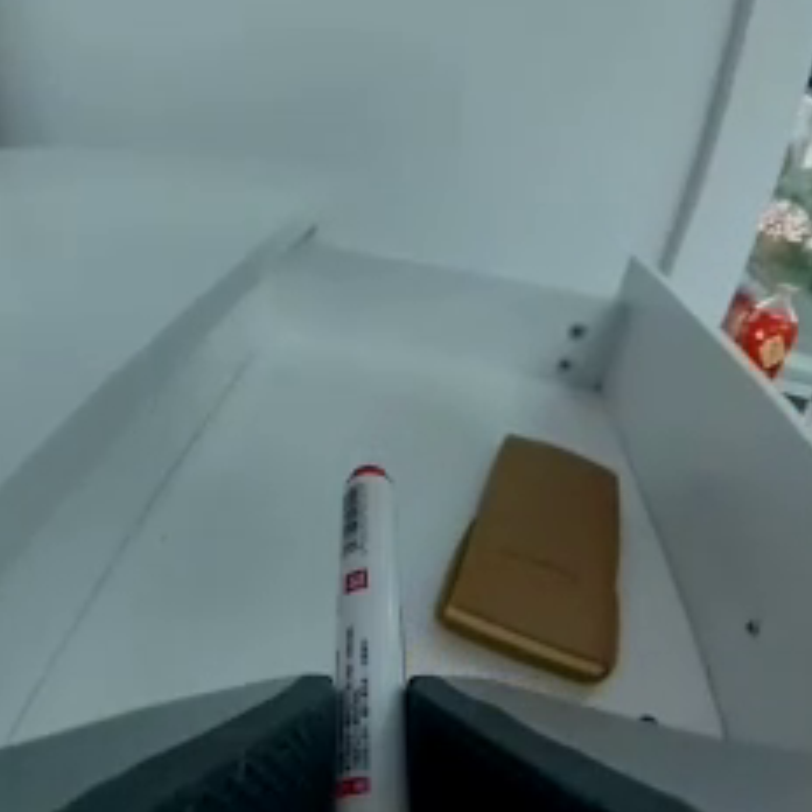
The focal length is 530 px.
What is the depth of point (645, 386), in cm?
34.4
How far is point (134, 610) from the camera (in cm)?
20.2
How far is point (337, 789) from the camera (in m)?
0.095
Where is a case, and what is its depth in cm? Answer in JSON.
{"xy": [537, 558], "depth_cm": 23.8}
